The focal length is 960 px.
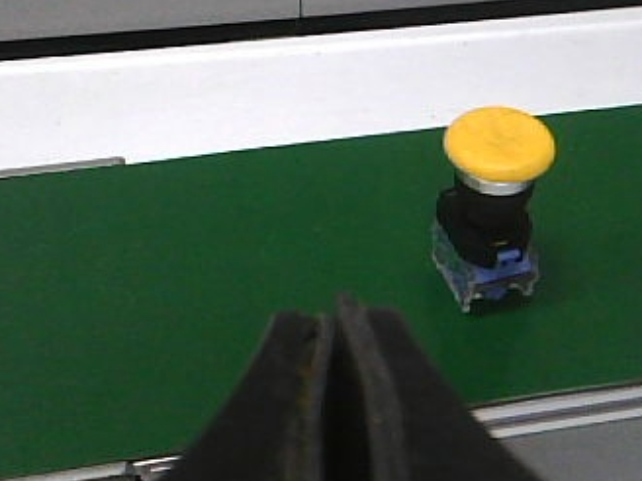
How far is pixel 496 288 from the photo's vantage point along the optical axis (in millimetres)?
362

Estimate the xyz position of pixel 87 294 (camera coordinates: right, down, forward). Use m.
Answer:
(-0.091, 0.021, 0.380)

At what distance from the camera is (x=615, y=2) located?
646mm

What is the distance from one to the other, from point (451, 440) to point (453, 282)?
11.21 inches

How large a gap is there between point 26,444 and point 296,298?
0.361ft

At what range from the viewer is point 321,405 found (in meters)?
0.098

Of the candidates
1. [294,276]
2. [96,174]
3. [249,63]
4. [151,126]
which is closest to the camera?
[294,276]

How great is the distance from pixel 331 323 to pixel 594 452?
281mm

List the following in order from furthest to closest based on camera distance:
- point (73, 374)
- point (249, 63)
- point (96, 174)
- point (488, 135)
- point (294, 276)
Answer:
point (249, 63) → point (96, 174) → point (294, 276) → point (73, 374) → point (488, 135)

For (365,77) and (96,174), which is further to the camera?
(365,77)

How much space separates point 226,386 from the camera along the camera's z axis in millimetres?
351

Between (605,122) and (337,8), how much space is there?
22.6cm

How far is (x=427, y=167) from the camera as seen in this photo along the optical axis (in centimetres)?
42.8

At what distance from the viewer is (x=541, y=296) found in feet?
1.233

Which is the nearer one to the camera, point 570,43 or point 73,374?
point 73,374

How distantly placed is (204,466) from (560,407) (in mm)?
286

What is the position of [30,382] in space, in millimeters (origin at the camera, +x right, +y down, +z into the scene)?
(-104, 50, 352)

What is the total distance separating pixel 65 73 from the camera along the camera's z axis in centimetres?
59.0

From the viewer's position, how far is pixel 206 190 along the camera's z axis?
1.376ft

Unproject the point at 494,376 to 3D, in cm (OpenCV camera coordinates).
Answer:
(6.2, 4.9, 35.1)

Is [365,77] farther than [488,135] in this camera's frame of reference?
Yes

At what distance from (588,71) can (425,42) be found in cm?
10.3

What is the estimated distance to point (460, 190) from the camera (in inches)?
13.33
